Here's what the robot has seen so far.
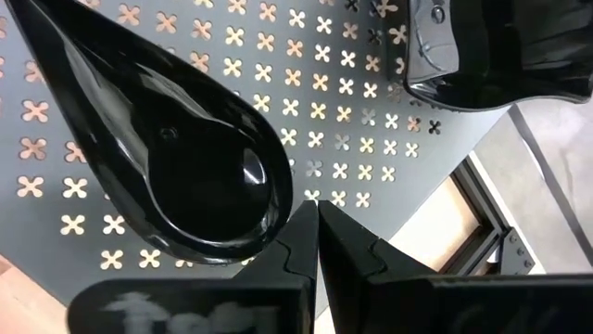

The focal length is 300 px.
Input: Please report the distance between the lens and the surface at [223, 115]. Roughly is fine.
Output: About 105 mm from the camera.
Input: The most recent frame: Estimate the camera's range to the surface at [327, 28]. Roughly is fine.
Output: It's roughly 119 mm from the lens.
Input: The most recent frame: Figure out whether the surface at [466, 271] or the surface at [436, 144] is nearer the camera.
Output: The surface at [436, 144], it seems.
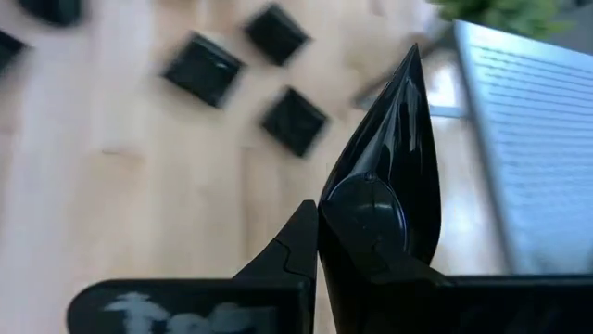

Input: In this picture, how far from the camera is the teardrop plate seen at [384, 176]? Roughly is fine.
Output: Estimated at 126 mm.
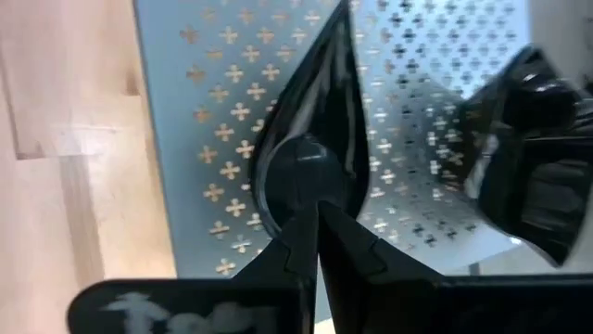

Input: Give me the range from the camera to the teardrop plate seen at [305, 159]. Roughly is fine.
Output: Roughly 134 mm.
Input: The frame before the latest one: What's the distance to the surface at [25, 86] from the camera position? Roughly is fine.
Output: Looks like 244 mm.
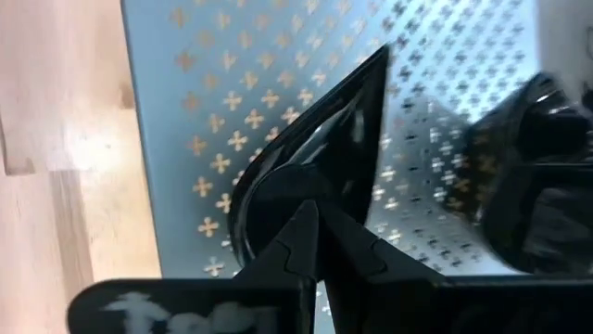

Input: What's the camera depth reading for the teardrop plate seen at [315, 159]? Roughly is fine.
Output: Somewhere near 133 mm.
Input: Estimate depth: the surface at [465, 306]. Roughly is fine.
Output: I'd estimate 36 mm.
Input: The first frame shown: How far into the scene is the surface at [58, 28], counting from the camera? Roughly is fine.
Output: 88 mm or so.
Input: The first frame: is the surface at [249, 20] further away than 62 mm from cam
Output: Yes.
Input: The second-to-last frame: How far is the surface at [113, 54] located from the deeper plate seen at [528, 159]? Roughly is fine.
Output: The distance is about 295 mm.
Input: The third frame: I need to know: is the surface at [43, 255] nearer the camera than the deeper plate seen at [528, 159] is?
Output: No.
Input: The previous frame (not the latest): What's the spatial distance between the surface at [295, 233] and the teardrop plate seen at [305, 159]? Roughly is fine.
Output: I get 60 mm.
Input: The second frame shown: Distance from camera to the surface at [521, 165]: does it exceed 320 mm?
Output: No.
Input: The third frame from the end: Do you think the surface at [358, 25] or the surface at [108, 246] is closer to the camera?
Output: the surface at [108, 246]
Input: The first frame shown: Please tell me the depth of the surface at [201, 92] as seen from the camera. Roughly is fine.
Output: Somewhere near 103 mm.
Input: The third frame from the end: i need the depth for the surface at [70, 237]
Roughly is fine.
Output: 232 mm, roughly.
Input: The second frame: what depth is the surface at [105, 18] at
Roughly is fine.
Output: Close to 281 mm.
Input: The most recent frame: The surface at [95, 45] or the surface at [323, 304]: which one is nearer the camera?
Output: The surface at [323, 304] is closer.
